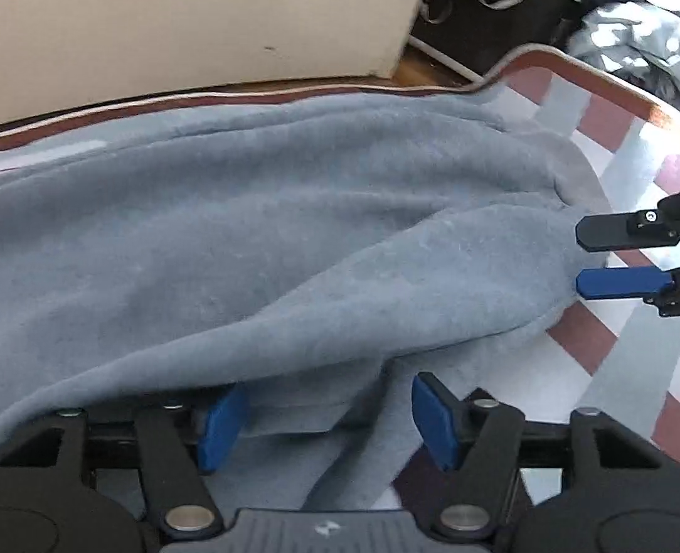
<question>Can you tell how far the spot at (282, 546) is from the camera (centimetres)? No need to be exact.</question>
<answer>around 5 cm</answer>
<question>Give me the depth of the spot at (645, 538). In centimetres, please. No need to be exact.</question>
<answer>around 5 cm</answer>
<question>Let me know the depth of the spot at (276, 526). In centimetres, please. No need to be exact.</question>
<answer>around 6 cm</answer>
